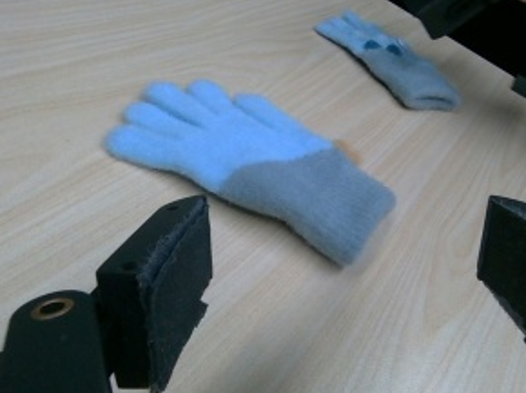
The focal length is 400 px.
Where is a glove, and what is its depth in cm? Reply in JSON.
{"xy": [214, 138], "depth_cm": 18.7}
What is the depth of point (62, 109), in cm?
18.2
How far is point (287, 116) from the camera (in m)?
0.22
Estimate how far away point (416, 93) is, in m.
0.29
